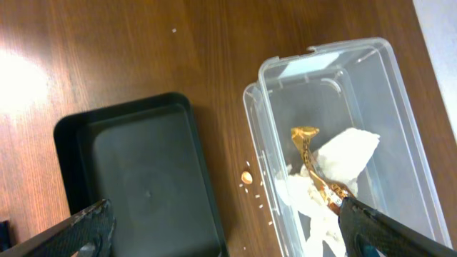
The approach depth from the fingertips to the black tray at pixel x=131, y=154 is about 228 mm.
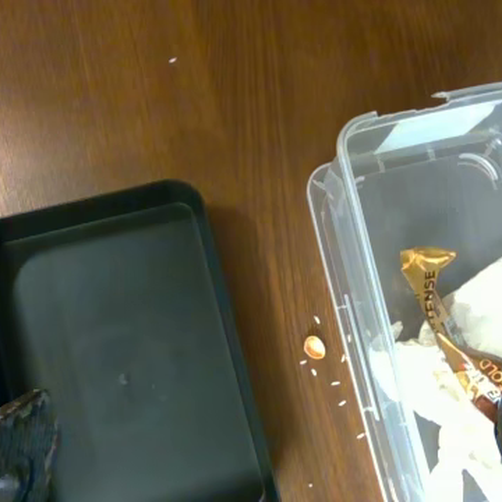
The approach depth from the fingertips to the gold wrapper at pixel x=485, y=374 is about 191 mm.
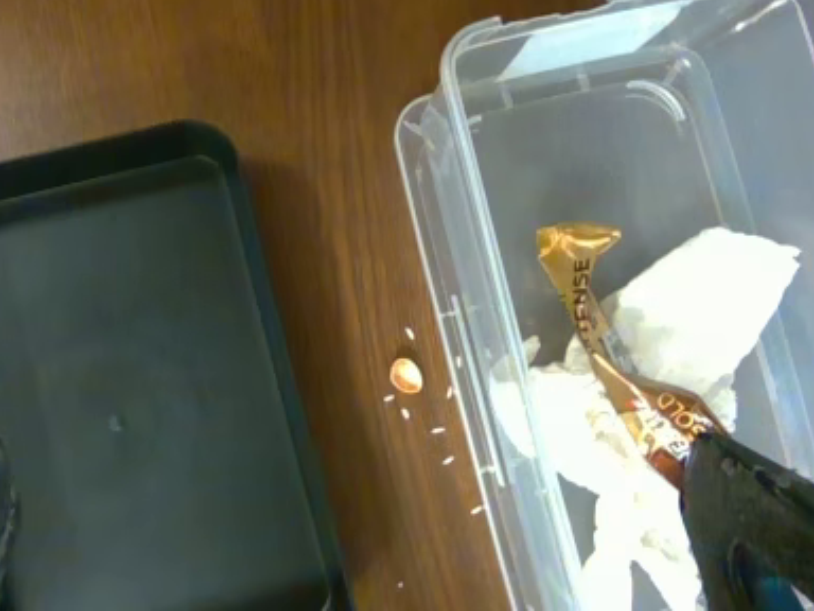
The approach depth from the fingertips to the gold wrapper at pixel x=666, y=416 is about 191 mm.
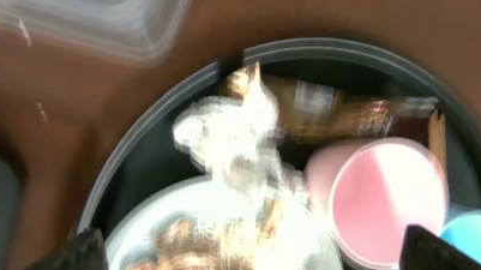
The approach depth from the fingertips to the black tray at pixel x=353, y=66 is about 223 mm.
